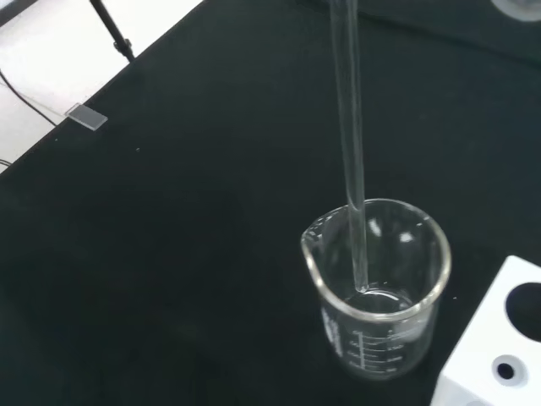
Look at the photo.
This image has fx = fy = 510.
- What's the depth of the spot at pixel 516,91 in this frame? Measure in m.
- 0.429 metres.
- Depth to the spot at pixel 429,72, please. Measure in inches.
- 18.1 inches.
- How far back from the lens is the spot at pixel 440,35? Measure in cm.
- 48.7 centimetres.
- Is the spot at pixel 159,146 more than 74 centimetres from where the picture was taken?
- No.
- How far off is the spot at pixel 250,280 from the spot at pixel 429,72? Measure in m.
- 0.249 metres.
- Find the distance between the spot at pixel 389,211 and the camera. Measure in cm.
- 27.0 centimetres.
